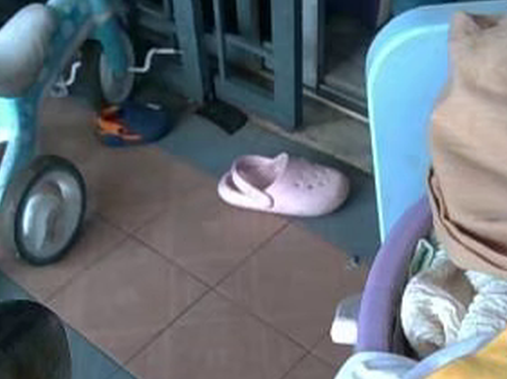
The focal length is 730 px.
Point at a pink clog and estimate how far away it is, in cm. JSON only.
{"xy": [285, 183], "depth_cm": 115.1}
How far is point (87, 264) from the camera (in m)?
1.15
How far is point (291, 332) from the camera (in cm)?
104.4
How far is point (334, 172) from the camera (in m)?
1.17
